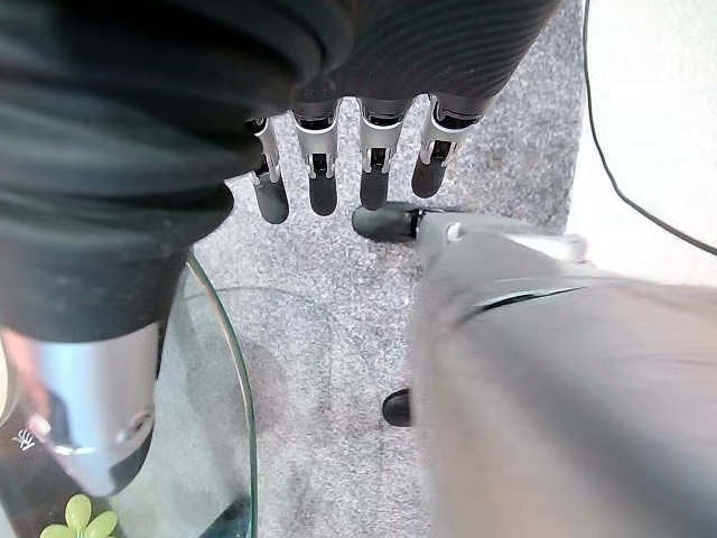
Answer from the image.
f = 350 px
Q1. Of the surface at (612, 404) and the surface at (390, 438), which lies nearer to the camera?
A1. surface at (612, 404)

Q2. Estimate the distance from the camera to the surface at (655, 360). Answer in cm. Leave out the unit.
A2. 10.7

Q3. Measure the straight-line distance from the surface at (323, 150) to the surface at (474, 360). Answer in cm. Leave out the unit.
A3. 10.4

